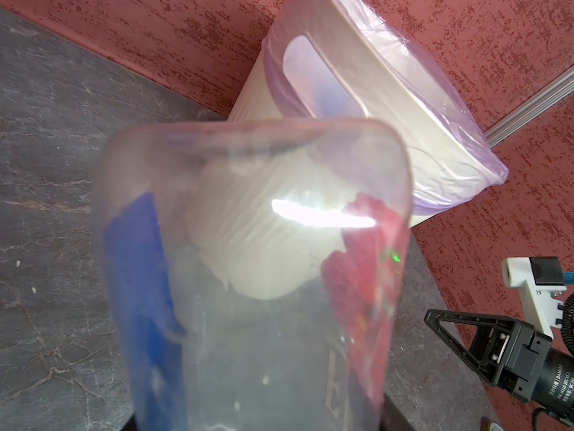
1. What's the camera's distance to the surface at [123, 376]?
Roughly 256 millimetres.
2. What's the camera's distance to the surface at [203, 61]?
Roughly 532 millimetres.
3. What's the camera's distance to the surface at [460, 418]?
Roughly 553 millimetres.
